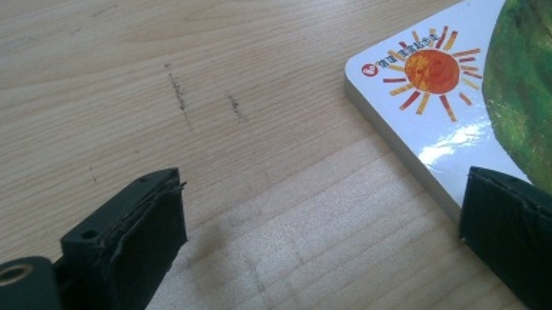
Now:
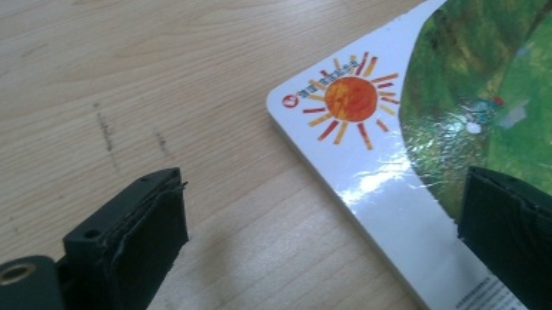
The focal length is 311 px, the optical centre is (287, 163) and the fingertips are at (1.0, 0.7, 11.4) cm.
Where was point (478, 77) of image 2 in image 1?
out of view
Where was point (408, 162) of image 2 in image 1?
[494, 135]
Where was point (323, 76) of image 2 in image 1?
[402, 47]
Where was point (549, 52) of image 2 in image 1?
out of view
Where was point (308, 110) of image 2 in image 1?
[388, 80]
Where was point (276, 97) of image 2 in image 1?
[355, 66]
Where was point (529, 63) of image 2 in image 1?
out of view
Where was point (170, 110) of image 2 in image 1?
[242, 74]
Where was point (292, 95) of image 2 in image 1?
[371, 64]
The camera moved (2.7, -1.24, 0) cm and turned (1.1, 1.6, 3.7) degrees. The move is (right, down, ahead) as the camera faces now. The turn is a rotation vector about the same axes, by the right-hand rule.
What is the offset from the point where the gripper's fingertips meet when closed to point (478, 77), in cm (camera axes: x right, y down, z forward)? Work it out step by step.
In image 1: out of view, so can't triangulate
Depth ≈ 13.0 cm
Right of the camera = (x - centre x) * depth / focal length = (478 - 287) * 13.0 / 311 = 8.0 cm
Down from the camera = (y - centre y) * depth / focal length = (77 - 163) * 13.0 / 311 = -3.6 cm
Offset = (right, down, depth) - fingertips = (8.0, -3.6, 13.0) - (1.0, 0.7, 11.4) = (7.0, -4.3, 1.6) cm
Between the fingers? no
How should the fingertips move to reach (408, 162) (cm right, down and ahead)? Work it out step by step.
In image 1: (494, 135)
Lens distortion: small
Without the rotation = (494, 135) rotated by (-1.1, -1.6, -3.7) degrees = (479, 129)
Parallax in x = 479 - 408 = 71 px
Pixels from centre = 479 - 287 = 192 px
Depth = (focal length * move right - pixels from centre * move ahead) / parallax = (311 * 2.7 - 192 * 0) / 71 = (839.7 - 0) / 71 = 839.7 / 71 = 11.8 cm
Right of the camera = (x - centre x) * depth / focal length = (408 - 287) * 11.8 / 311 = 4.6 cm
Down from the camera = (y - centre y) * depth / focal length = (162 - 163) * 11.8 / 311 = 0.0 cm
Offset = (right, down, depth) - fingertips = (4.6, 0.0, 11.8) - (1.0, 0.7, 11.4) = (3.6, -0.7, 0.4) cm
Between the fingers? maybe
